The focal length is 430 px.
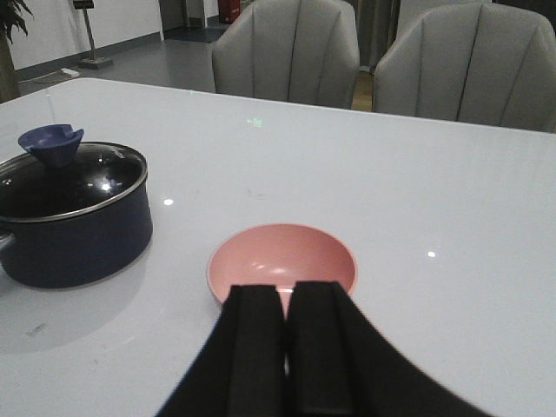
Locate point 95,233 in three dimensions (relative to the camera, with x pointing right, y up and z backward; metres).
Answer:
(-0.173, -0.034, -0.415)

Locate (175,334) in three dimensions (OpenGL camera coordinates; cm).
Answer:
(-9.0, -12.4, -38.9)

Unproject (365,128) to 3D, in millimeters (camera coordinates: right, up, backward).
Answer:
(171, 134, -816)

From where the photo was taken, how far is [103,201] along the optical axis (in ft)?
1.362

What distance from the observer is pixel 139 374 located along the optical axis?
13.90 inches

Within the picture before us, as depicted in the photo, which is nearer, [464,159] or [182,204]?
[182,204]

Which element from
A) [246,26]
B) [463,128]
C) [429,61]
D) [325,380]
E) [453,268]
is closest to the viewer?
[325,380]

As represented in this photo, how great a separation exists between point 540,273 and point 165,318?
0.393 meters

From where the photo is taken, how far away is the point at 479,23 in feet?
3.874

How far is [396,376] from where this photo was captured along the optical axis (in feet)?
0.244

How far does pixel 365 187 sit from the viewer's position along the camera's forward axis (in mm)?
623

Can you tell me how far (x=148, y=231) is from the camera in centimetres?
49.4

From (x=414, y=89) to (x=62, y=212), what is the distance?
107.3 cm

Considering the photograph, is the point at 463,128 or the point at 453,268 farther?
the point at 463,128

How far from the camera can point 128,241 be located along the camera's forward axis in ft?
1.483

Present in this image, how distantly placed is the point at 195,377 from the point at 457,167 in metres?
0.674

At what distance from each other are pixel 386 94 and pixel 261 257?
90.4cm

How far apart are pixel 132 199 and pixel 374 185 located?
34.6cm

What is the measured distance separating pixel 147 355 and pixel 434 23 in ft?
3.850

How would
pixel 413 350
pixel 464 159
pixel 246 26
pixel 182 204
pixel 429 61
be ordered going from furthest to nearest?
pixel 246 26, pixel 429 61, pixel 464 159, pixel 182 204, pixel 413 350

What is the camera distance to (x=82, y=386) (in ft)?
1.131

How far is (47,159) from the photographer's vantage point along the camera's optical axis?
42.3cm

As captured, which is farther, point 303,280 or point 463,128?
point 463,128
